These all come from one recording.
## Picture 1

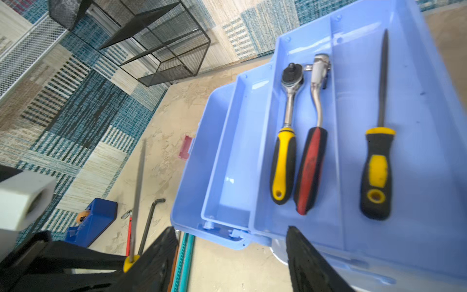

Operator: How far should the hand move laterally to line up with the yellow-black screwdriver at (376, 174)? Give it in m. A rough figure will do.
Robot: 0.10 meters right
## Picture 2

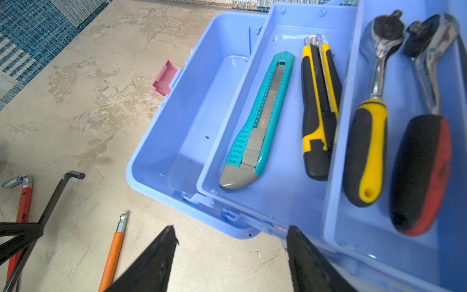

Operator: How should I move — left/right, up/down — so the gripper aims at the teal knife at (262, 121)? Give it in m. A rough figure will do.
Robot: 0.03 meters right and 0.03 meters up
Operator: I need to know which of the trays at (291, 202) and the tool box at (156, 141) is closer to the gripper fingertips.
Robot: The trays
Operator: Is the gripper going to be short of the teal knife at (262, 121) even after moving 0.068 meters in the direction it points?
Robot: Yep
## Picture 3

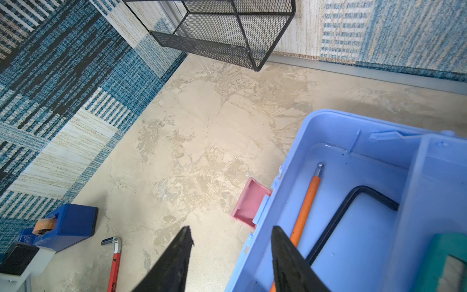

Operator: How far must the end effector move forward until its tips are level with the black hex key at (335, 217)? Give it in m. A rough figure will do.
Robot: 0.08 meters
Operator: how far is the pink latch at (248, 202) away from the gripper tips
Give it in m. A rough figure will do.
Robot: 0.10 meters
